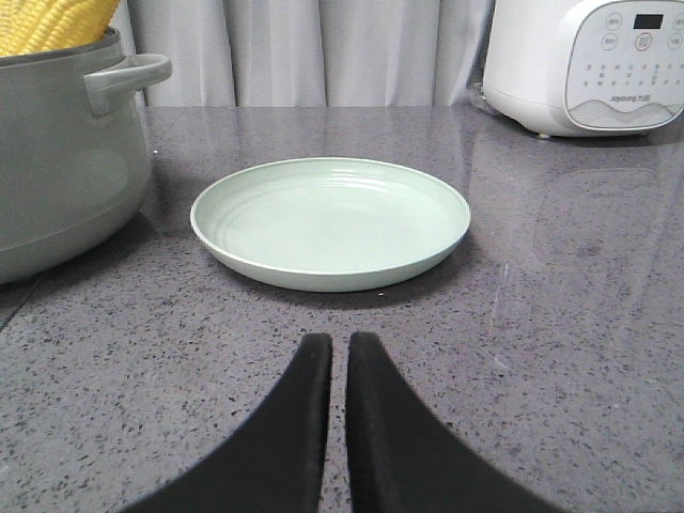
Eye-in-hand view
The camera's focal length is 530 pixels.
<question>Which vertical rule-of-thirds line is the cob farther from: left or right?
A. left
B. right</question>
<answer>B</answer>
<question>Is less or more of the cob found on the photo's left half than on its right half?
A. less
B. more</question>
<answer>B</answer>
